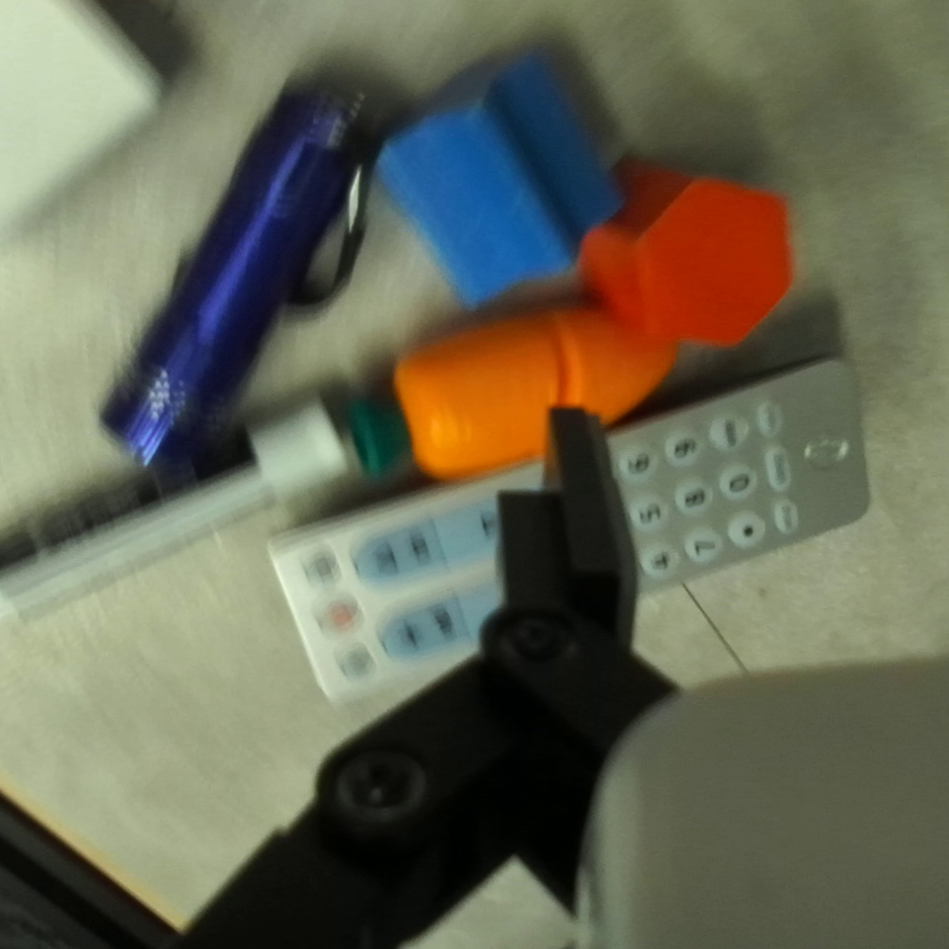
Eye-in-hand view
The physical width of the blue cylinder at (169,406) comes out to 2.2 cm.
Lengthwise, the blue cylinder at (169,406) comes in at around 8.6 cm.
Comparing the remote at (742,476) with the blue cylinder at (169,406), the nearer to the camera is the blue cylinder.
